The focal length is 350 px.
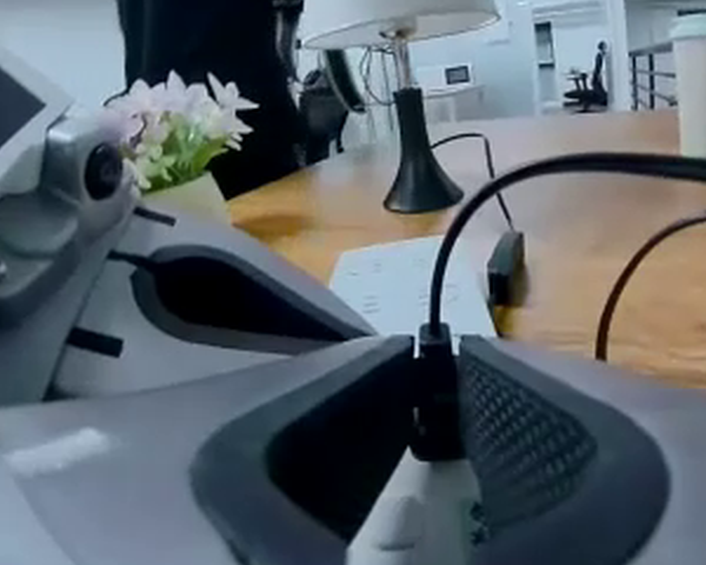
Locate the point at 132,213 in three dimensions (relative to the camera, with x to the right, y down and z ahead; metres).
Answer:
(-0.083, -0.021, 0.129)

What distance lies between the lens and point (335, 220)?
0.422 metres

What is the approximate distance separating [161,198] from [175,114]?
3.33 inches

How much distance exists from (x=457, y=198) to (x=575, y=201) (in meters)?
0.131

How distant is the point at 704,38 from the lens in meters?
0.217

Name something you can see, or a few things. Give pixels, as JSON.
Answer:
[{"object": "cord", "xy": [627, 163]}, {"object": "white plug", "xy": [410, 552]}]

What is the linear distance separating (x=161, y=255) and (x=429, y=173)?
1.042 feet

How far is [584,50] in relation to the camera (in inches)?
140.87

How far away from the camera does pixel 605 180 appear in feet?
1.097

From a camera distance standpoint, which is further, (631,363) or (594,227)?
(594,227)

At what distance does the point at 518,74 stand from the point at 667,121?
3555 mm

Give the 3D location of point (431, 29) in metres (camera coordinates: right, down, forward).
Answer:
(0.077, -0.273, 0.315)

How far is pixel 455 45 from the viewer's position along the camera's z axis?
11.069ft

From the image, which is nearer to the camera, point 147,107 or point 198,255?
point 198,255

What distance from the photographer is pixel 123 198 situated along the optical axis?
119 millimetres

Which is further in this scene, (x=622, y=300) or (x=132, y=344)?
(x=622, y=300)

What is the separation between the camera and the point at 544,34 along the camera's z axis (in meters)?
3.739

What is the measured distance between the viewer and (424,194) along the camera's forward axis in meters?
0.379
